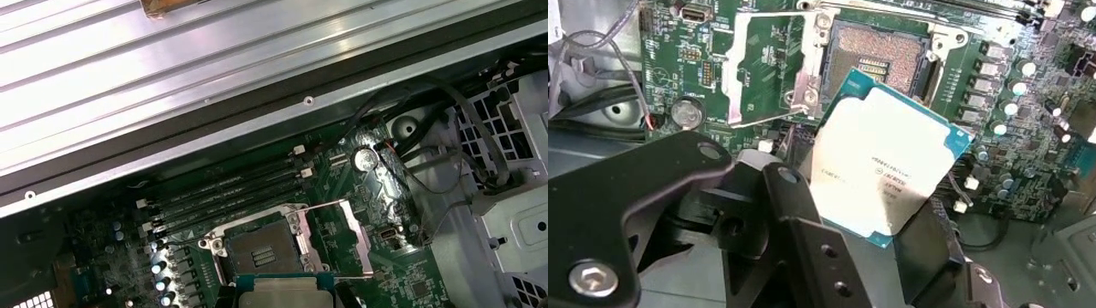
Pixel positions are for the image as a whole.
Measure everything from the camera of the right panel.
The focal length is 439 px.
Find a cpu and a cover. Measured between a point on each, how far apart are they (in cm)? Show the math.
Cpu: at (883, 163), depth ≈ 14.5 cm
Cover: at (758, 61), depth ≈ 27.2 cm
Gap across the image ≈ 10.0 cm
Depth gap = 27.2 - 14.5 = 12.7 cm
Total distance = √(gap across the image² + depth gap²) = √(10.0² + 12.7²) = 16.2 cm
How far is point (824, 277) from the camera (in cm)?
8.1
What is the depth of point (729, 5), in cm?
25.4
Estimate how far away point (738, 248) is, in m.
0.113
